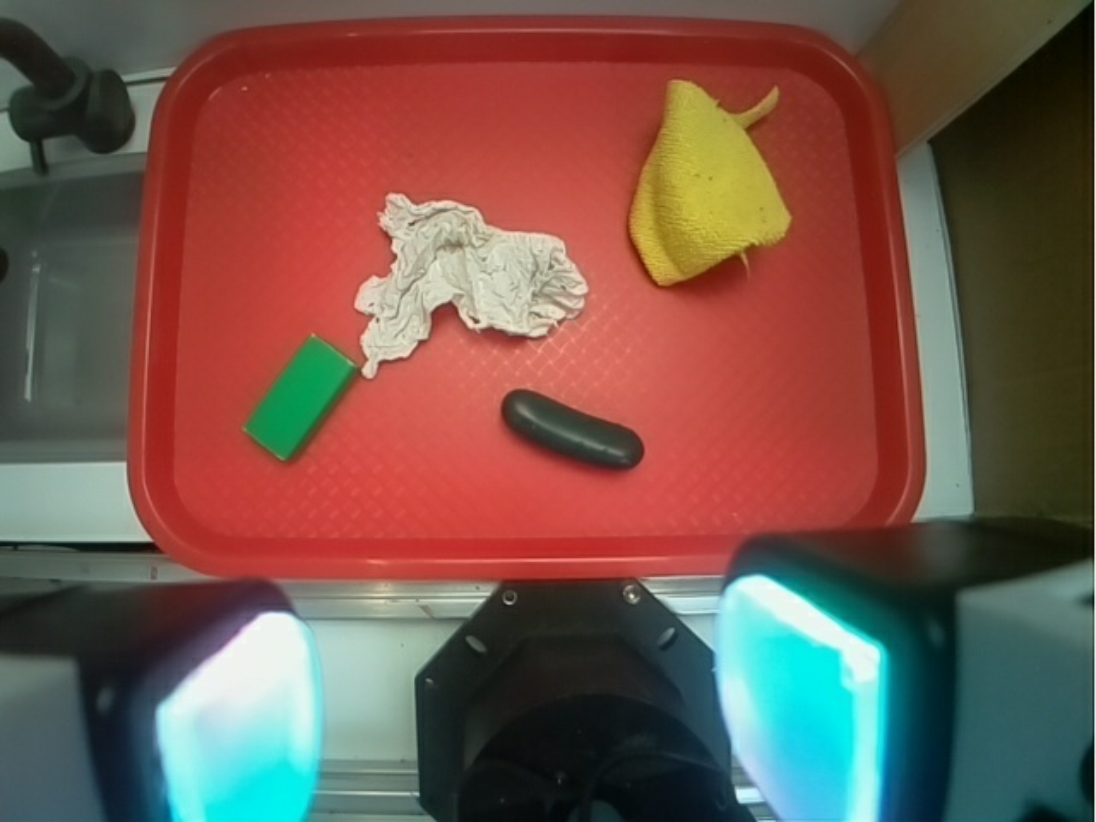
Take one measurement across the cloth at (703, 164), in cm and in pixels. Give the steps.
True size ≈ 8.8 cm
Endpoints: (695, 85), (715, 266)
Size in pixels = √((715 − 695)² + (266 − 85)²) = 182 px
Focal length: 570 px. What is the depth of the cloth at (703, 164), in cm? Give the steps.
Depth = focal length × true size ÷ size in pixels = 570 × 8.8 ÷ 182 = 27.6 cm
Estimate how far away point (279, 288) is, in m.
0.30
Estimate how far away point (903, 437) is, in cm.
28.5
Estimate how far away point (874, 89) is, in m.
0.30
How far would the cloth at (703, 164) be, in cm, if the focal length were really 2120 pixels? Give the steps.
Depth = focal length × true size ÷ size in pixels = 2120 × 8.8 ÷ 182 = 102.5 cm
